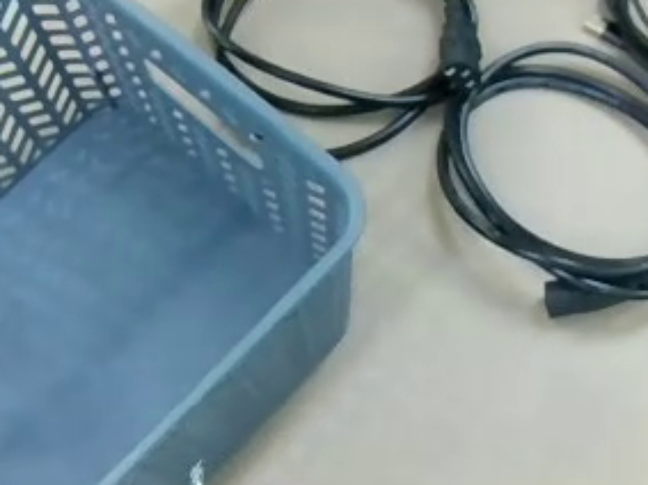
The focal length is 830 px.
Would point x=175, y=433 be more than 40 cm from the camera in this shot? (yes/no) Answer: No
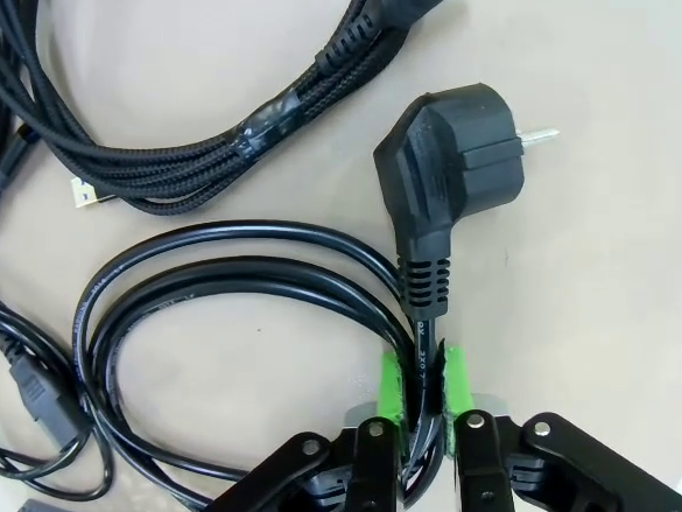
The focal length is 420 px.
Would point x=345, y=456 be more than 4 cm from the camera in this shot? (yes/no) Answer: Yes
